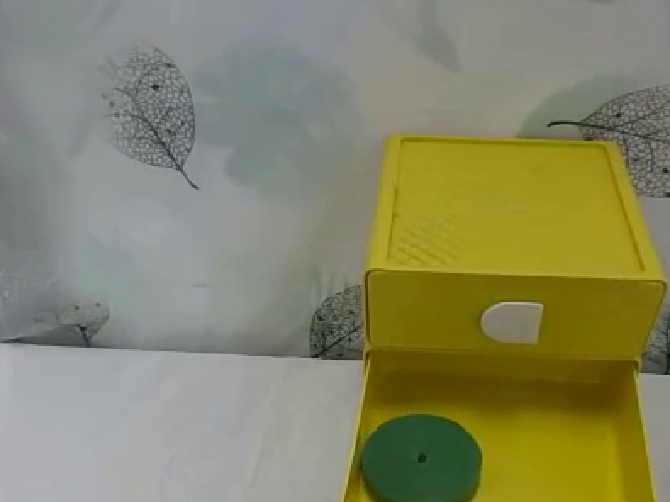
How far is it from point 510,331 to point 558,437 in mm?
111

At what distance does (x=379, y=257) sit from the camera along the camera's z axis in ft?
1.680

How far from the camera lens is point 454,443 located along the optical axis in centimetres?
52.5

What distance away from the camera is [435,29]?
61.2 centimetres

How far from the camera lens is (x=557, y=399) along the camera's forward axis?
22.73 inches

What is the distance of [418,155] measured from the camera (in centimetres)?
62.9

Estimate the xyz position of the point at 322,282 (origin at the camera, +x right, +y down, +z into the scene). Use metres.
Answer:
(-0.011, 0.034, 0.764)

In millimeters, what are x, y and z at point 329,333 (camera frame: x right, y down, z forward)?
(-5, 91, 798)

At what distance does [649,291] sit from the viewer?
484 mm

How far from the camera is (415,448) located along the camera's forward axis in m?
0.524

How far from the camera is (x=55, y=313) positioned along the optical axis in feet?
2.525

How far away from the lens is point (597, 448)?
0.537 metres

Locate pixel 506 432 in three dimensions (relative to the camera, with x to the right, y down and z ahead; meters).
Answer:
(0.123, 0.144, 0.554)
